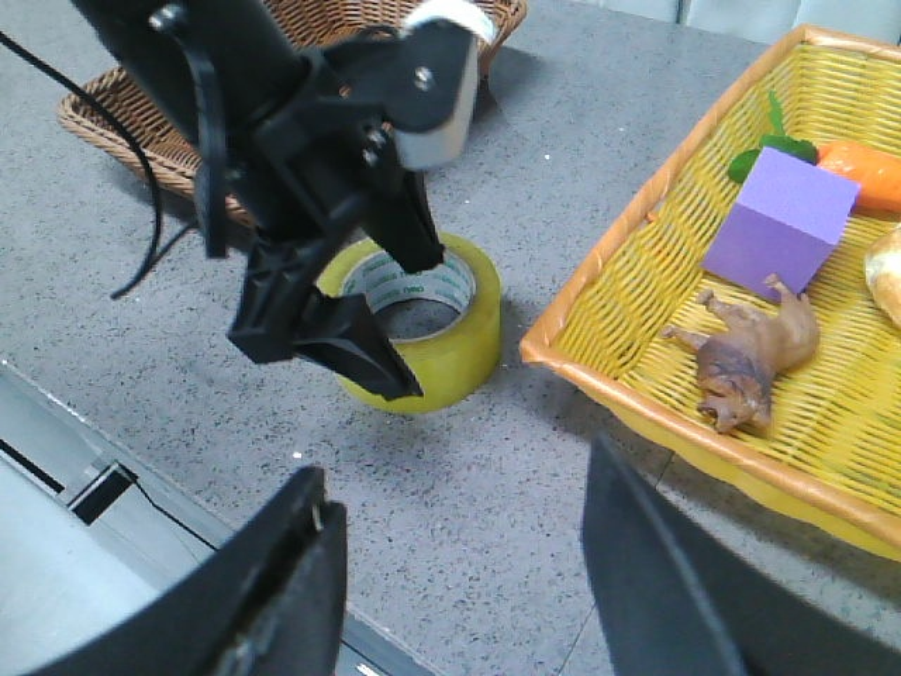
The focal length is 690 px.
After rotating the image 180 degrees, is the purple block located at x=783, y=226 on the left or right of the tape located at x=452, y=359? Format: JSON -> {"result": "left"}
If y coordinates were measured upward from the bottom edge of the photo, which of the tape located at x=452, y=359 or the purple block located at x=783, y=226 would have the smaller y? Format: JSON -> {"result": "the tape"}
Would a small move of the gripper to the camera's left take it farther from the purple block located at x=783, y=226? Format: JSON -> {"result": "yes"}
